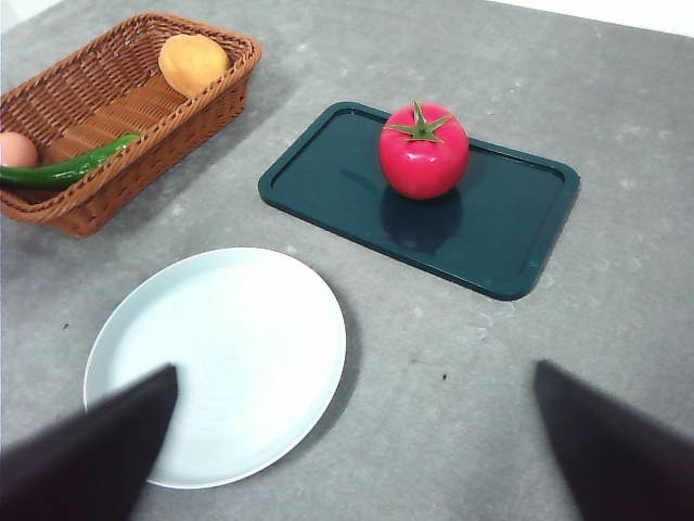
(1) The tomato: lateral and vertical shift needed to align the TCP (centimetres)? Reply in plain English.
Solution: 5.4 cm to the right and 0.9 cm up should do it.
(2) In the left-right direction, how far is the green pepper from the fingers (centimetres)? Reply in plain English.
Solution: Approximately 26.5 cm to the left.
